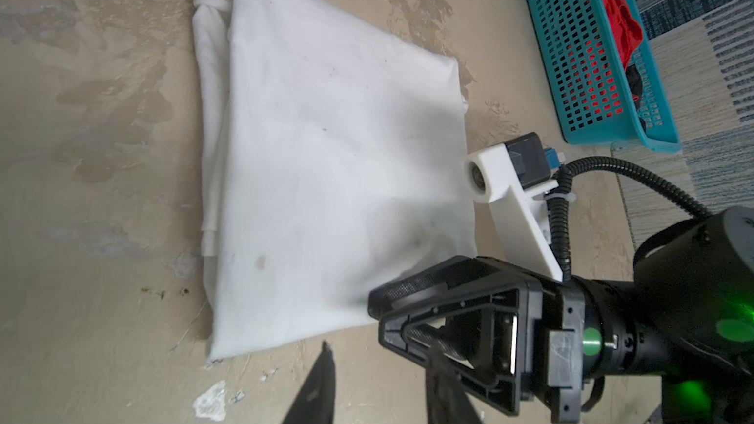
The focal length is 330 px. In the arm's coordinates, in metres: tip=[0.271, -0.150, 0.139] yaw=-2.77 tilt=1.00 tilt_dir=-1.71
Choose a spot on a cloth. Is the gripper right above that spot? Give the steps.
Cloth: pixel (338, 205)
Going straight down, the gripper lands at: (254, 338)
Offset right in the image ≈ 0.051 m
Offset up in the image ≈ 0.078 m
Image right, in the arm's axes = (cos(yaw), sin(yaw)) = (cos(-2.77), sin(-2.77)) = (-0.932, -0.363)
Image up, in the arm's axes = (-sin(yaw), cos(yaw)) = (0.363, -0.932)
Move = offset right × image right + offset up × image up = 0.051 × (-0.932, -0.363) + 0.078 × (0.363, -0.932) = (-0.019, -0.091) m
Goal = tip + move = (0.271, -0.150) + (-0.019, -0.091) = (0.252, -0.241) m
Distance to move = √((-0.019)² + (-0.091)²) = 0.093 m
Lined up (within 0.02 m)? 0.093 ≥ 0.02, so no
